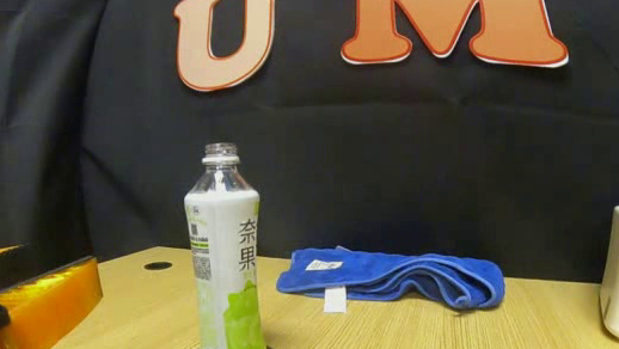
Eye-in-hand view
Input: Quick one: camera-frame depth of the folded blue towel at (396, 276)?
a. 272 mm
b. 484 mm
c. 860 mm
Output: b.
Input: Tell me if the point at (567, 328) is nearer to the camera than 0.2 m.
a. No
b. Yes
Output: a.
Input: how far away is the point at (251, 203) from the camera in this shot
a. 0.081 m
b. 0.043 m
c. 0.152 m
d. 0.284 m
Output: d.
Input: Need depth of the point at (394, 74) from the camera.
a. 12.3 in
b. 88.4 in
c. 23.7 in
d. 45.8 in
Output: c.
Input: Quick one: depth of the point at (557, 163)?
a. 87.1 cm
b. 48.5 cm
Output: b.
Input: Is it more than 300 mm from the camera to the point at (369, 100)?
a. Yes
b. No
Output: a.
